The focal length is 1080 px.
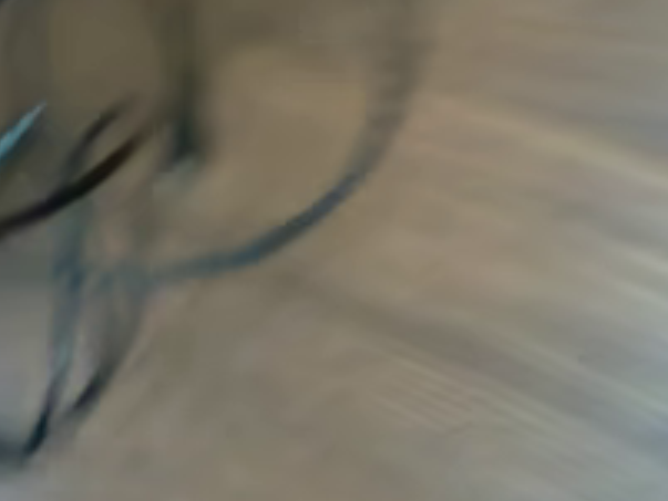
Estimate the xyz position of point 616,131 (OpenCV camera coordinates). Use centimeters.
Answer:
(8.6, -3.6, 31.9)

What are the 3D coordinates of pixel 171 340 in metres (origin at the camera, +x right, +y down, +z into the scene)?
(-0.061, 0.034, 0.428)

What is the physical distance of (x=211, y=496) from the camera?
41.3 cm

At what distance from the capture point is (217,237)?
41.5 cm

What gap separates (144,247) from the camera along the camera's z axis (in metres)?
0.44

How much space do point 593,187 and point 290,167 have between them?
0.391ft

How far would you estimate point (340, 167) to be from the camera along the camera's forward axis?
381 millimetres

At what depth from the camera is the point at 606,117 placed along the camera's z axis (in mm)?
320

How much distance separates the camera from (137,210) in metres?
0.44

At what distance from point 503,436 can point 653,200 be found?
88 millimetres

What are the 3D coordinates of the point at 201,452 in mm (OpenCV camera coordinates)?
(-48, 75, 416)

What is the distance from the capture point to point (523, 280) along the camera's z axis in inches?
13.24

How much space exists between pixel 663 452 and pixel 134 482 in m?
0.22

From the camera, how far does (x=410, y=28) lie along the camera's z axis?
0.36m

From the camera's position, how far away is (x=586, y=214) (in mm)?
323

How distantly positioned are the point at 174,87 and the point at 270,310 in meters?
0.10

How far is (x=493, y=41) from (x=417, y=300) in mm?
89
